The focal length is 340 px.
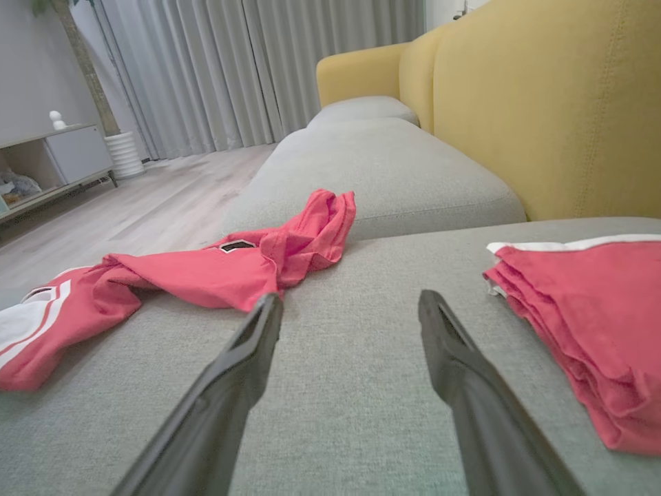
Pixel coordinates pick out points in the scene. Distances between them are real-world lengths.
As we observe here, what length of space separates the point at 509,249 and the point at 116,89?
409.8cm

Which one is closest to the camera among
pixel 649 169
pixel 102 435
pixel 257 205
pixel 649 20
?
pixel 102 435

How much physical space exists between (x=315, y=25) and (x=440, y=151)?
2999mm

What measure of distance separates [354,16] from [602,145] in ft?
10.747

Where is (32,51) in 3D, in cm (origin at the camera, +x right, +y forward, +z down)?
(-216.4, 255.0, -143.0)

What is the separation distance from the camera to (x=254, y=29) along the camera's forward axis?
3.205 m

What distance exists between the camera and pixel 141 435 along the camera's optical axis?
185 mm

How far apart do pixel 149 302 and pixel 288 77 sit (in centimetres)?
347.0

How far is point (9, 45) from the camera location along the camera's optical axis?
2374mm

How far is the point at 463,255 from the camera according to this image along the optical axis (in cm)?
31.9

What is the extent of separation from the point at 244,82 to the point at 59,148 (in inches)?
67.88

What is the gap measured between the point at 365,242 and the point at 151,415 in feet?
0.866

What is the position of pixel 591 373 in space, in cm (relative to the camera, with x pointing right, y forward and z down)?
(13.0, 15.6, 6.2)

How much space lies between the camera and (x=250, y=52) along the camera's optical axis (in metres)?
3.286

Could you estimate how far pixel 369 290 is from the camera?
10.96 inches

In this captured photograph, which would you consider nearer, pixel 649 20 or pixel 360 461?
pixel 360 461

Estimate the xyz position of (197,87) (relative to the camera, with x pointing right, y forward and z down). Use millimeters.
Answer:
(-1286, 3441, -1552)

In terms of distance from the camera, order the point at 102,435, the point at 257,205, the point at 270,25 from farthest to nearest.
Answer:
1. the point at 270,25
2. the point at 257,205
3. the point at 102,435

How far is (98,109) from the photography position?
295.3 cm

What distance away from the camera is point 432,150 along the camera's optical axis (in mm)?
779

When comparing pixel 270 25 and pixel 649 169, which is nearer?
pixel 649 169

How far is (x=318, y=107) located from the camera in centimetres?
344.7

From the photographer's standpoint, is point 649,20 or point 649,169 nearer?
point 649,20
